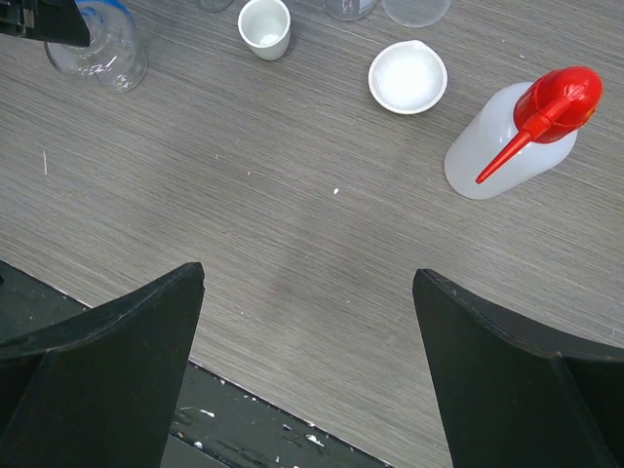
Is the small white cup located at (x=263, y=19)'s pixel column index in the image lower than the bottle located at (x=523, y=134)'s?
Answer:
Yes
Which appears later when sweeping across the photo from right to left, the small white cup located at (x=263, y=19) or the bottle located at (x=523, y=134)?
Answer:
The small white cup
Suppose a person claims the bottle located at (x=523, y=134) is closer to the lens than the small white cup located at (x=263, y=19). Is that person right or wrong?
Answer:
Right
